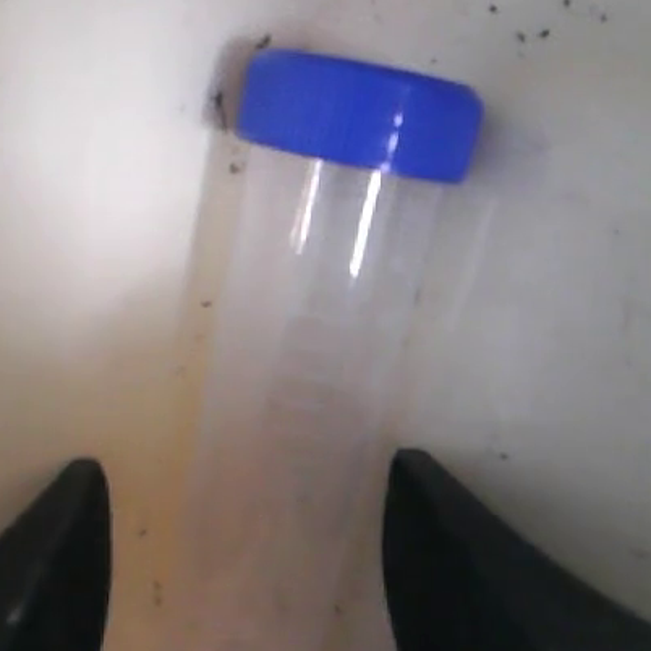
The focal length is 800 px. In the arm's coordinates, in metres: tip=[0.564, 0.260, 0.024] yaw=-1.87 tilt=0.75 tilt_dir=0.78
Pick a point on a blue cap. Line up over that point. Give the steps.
Blue cap: pixel (355, 114)
Spot straight below the gripper: (300, 507)
Offset right in the image ≈ 0.019 m
Offset up in the image ≈ 0.058 m
Image right, in the arm's axes = (cos(yaw), sin(yaw)) = (cos(-1.87), sin(-1.87)) = (-0.295, -0.956)
Image up, in the arm's axes = (-sin(yaw), cos(yaw)) = (0.956, -0.295)
Move = offset right · image right + offset up · image up = 0.019 · (-0.295, -0.956) + 0.058 · (0.956, -0.295) = (0.050, -0.035) m
New position = tip + move = (0.564, 0.260) + (0.050, -0.035) = (0.614, 0.225) m
Distance to move = √(0.050² + (-0.035)²) = 0.061 m
Already lined up (within 0.02 m)? 0.061 ≥ 0.02, so no
